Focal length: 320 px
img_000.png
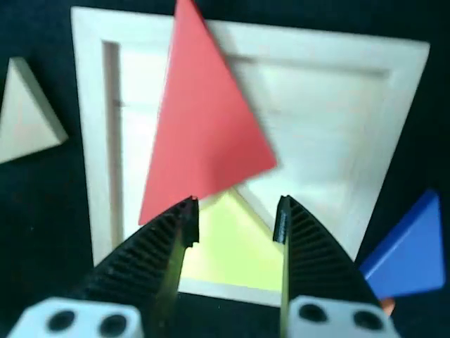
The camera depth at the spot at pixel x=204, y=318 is 0.175 m.
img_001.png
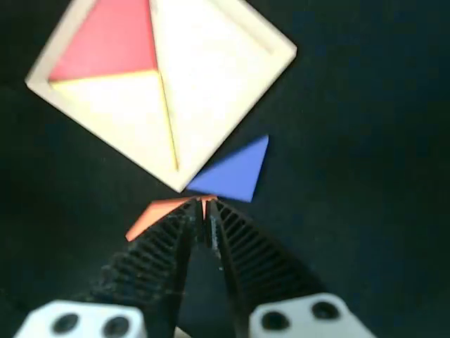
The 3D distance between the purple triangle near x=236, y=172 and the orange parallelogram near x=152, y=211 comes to 0.070 m.
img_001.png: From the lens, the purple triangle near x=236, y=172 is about 0.224 m away.
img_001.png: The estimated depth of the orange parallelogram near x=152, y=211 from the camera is 0.237 m.
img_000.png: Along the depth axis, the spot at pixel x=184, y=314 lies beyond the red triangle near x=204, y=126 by 0.049 m.
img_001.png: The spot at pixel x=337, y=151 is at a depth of 0.224 m.
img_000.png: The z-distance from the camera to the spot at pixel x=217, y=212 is 0.143 m.
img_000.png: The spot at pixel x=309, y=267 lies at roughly 0.091 m from the camera.
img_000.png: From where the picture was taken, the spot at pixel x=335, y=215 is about 0.140 m away.
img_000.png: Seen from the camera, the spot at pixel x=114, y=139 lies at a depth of 0.131 m.
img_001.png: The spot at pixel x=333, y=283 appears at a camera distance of 0.262 m.
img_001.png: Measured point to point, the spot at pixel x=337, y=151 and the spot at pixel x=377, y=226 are 0.071 m apart.
